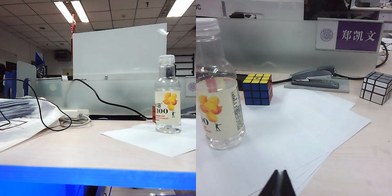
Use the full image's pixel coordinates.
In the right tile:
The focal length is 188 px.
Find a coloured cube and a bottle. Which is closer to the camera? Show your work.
Coloured cube: pixel (257, 88), depth: about 42.4 cm
Bottle: pixel (216, 89), depth: about 26.7 cm
Comparison: 26.7 < 42.4
Closer to the camera: bottle
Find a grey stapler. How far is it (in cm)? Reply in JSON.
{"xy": [315, 78], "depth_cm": 52.6}
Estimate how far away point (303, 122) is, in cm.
38.6
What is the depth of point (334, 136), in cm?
34.9
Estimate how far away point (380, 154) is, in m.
0.311
